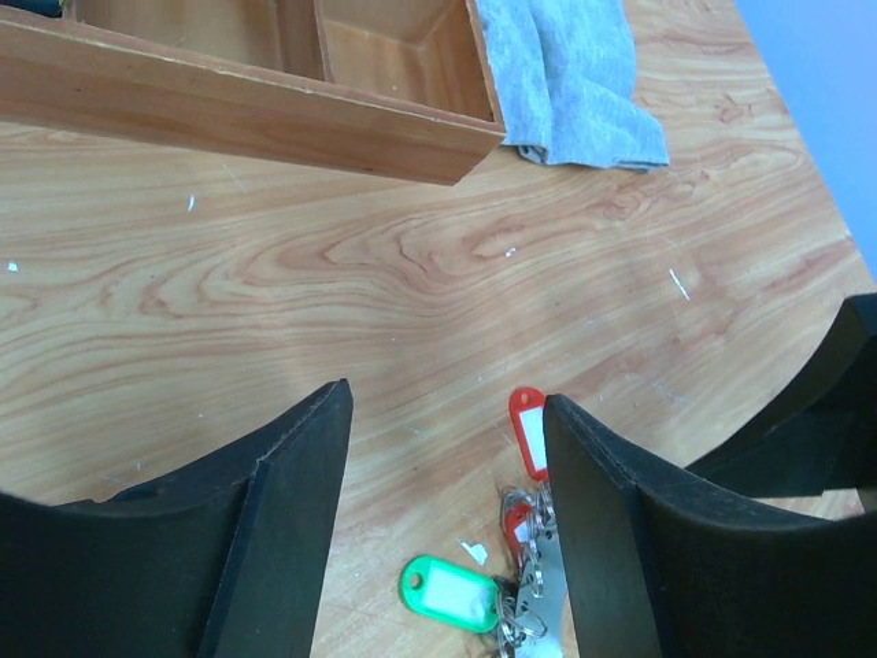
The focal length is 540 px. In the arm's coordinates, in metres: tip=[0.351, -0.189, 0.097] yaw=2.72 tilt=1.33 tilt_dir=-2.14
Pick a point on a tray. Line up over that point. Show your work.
Tray: at (247, 117)
Going straight down, the gripper lands at: (338, 451)
Error right in the picture ≈ -0.064 m
Error up in the picture ≈ 0.117 m
Picture right, in the arm's axes = (cos(yaw), sin(yaw)) = (cos(2.72), sin(2.72)) = (-0.912, 0.409)
Picture up, in the arm's axes = (-sin(yaw), cos(yaw)) = (-0.409, -0.912)
Move = error right × picture right + error up × picture up = -0.064 × (-0.912, 0.409) + 0.117 × (-0.409, -0.912) = (0.011, -0.133) m
Target = tip + move = (0.351, -0.189) + (0.011, -0.133) = (0.362, -0.322) m
Distance to move = √(0.011² + (-0.133)²) = 0.133 m
Lined up before moving (within 0.02 m)? 0.133 ≥ 0.02, so no
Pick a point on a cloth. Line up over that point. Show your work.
Cloth: at (569, 69)
Going straight down, the gripper lands at: (338, 451)
Error right in the picture ≈ 0.111 m
Error up in the picture ≈ 0.248 m
Picture right, in the arm's axes = (cos(yaw), sin(yaw)) = (cos(2.72), sin(2.72)) = (-0.912, 0.409)
Picture up, in the arm's axes = (-sin(yaw), cos(yaw)) = (-0.409, -0.912)
Move = error right × picture right + error up × picture up = 0.111 × (-0.912, 0.409) + 0.248 × (-0.409, -0.912) = (-0.203, -0.181) m
Target = tip + move = (0.351, -0.189) + (-0.203, -0.181) = (0.148, -0.370) m
Distance to move = √((-0.203)² + (-0.181)²) = 0.272 m
Lined up before moving (within 0.02 m)? 0.272 ≥ 0.02, so no
